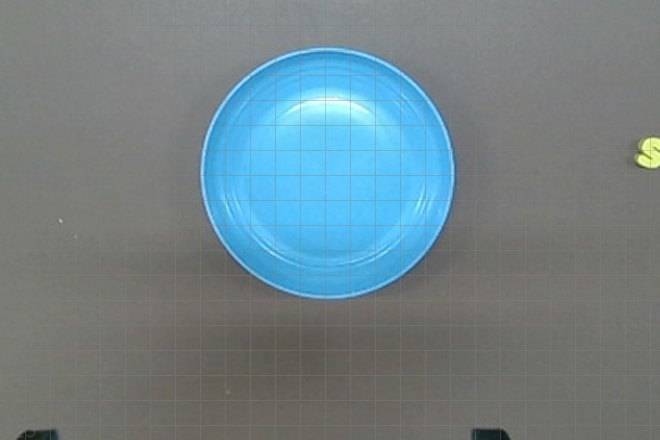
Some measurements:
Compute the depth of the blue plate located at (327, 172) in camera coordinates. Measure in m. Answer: 0.562 metres.
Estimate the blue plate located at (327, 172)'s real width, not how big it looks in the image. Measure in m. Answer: 0.199 metres.
